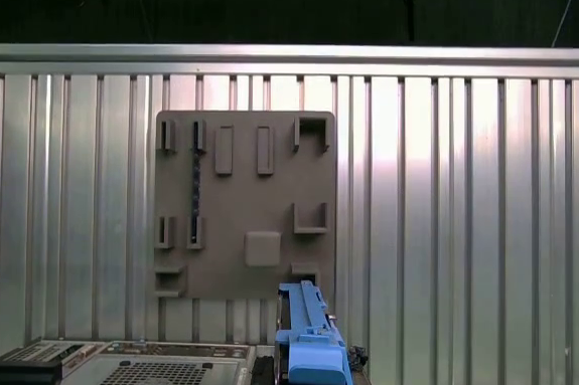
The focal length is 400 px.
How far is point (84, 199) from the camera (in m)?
0.46
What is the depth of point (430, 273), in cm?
46.3
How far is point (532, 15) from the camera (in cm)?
127.2
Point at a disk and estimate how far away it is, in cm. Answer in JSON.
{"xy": [311, 362], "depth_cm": 12.2}
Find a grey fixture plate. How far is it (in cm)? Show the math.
Pixel: (245, 202)
Edge pixels: (245, 111), (245, 301)
Apparent size = 301 - 111 = 190 px
True size ≈ 21.7 cm
Depth = focal length × true size / apparent size = 400 × 21.7 / 190 = 45.7 cm
